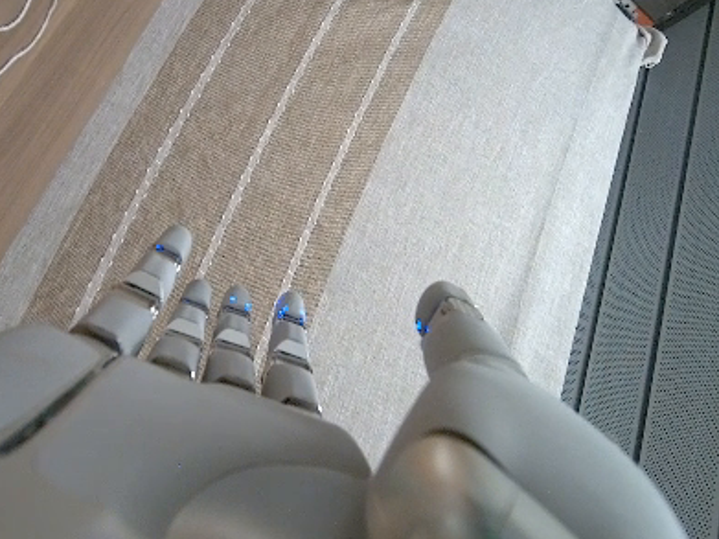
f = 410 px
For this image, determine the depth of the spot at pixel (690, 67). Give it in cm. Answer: 157.3 cm
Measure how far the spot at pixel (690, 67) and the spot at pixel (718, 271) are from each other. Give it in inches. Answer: 26.3 in
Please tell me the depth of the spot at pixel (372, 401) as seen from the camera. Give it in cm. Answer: 56.9 cm
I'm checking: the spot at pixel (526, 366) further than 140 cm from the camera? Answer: no
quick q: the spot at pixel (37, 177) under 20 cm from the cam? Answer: no
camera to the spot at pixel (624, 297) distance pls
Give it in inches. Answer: 54.1 in
